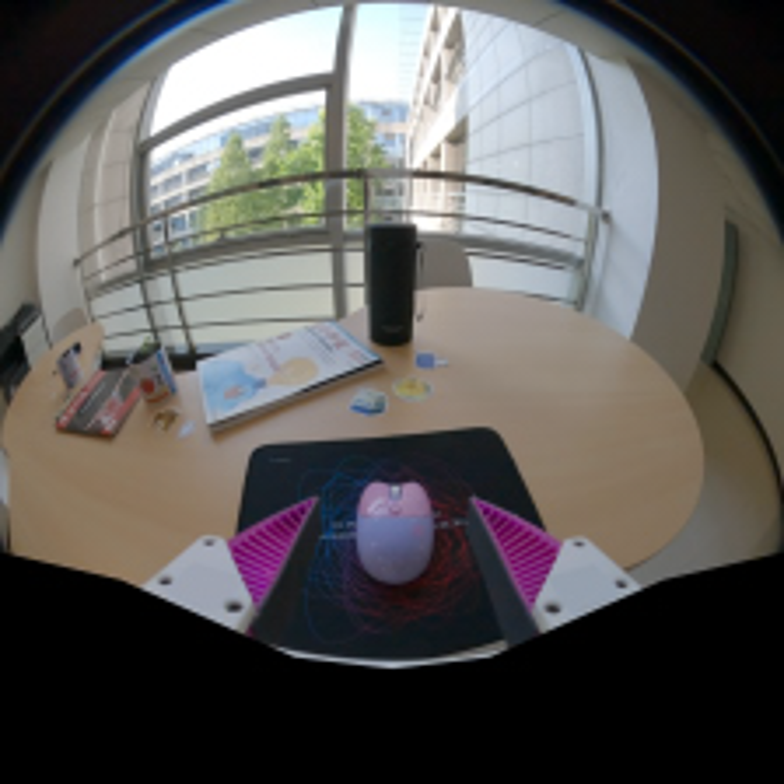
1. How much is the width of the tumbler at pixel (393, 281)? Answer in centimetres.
8.1 centimetres.
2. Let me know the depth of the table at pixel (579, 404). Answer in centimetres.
41.9 centimetres.
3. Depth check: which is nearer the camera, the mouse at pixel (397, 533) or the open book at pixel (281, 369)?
The mouse.
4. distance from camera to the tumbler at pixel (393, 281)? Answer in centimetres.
47.2 centimetres.
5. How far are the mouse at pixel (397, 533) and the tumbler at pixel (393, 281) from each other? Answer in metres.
0.382 metres.
